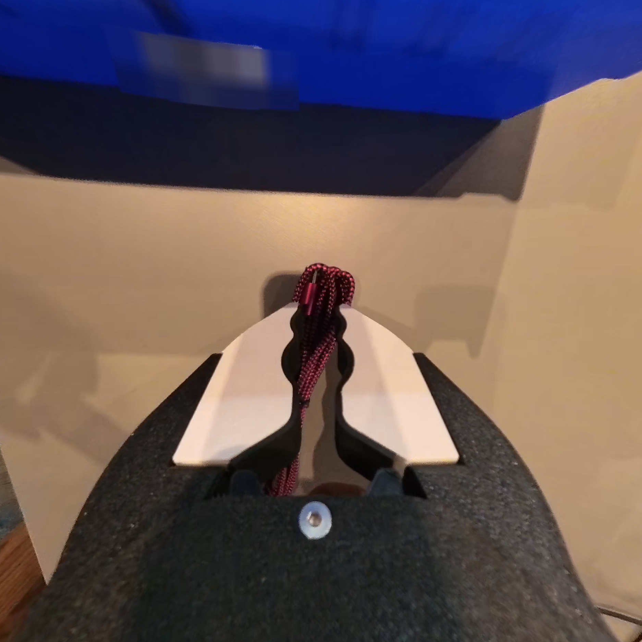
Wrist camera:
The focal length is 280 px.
Query: Who is nearer to the camera, pixel (429,24) or pixel (186,199)?
Result: pixel (429,24)
Query: Tell me the distance from the camera to pixel (350,295). (Unit: centimetres)
Result: 14.6
Query: Tell me the distance from the camera to pixel (566,3). (Unit: centimetres)
Result: 5.9
Query: Distance of pixel (306,283) from the lens in centimetres?
Result: 14.3
Query: Where along the depth axis is pixel (543,447), counting from the camera in centimetres?
Result: 19.6
